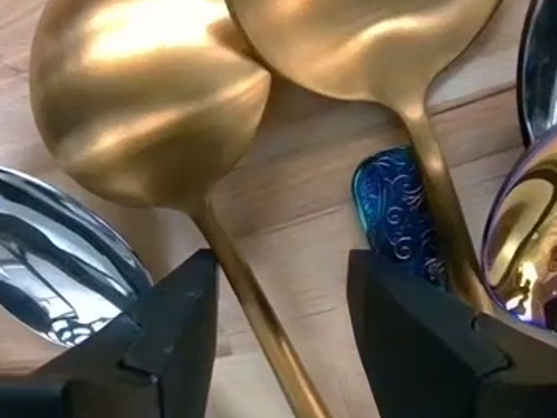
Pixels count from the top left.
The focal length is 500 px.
Q: If this photo were flipped horizontally, which side would the gold ladle be on, left or right?
A: right
Q: If the robot shifts sideways to the camera's left, does it go away from or toward the gold ladle?
A: toward
